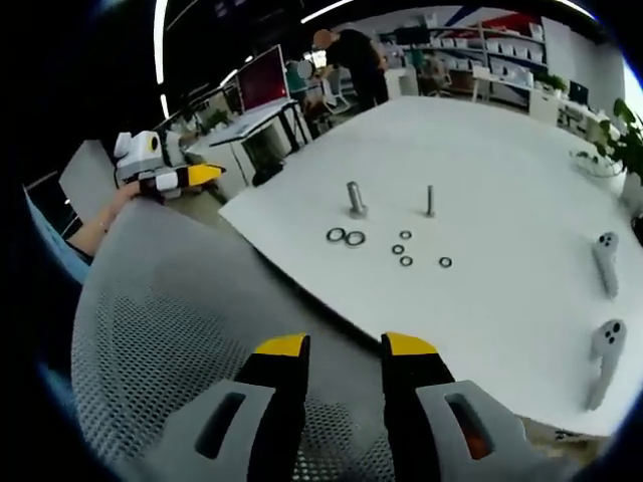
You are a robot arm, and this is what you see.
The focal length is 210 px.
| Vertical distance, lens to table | 0.257 m |
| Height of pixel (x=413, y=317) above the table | 0.000 m |
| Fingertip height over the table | 0.127 m |
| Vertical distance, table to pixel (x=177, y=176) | 0.219 m |
